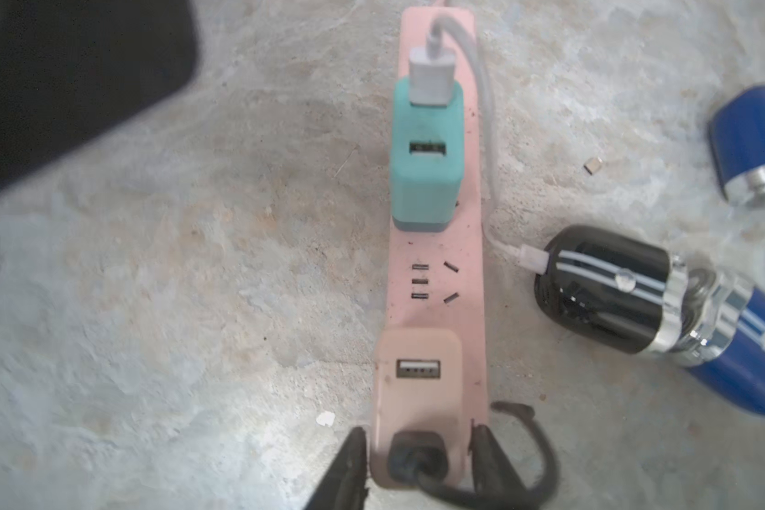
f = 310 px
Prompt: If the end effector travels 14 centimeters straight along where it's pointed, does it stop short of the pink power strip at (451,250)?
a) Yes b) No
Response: b)

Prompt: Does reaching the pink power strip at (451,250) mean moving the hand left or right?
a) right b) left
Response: a)

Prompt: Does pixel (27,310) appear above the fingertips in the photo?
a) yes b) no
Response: a)

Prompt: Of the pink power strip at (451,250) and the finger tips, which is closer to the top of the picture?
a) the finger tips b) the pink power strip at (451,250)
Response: b)

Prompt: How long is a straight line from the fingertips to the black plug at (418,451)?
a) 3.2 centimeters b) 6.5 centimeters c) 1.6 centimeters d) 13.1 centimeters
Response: c)

